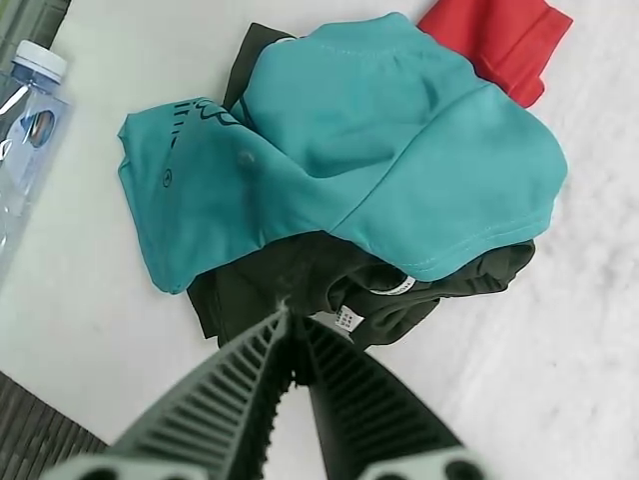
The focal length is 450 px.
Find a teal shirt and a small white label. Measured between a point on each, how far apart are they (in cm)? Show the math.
Teal shirt: at (377, 144), depth ≈ 22.3 cm
Small white label: at (349, 319), depth ≈ 27.1 cm
Difference across the image ≈ 9.5 cm
Depth difference = 27.1 - 22.3 = 4.8 cm
Total distance = sqrt(difference across the image^2 + depth difference^2) = sqrt(9.5^2 + 4.8^2) = 10.6 cm
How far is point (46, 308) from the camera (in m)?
0.35
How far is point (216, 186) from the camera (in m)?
0.25
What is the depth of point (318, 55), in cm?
24.3
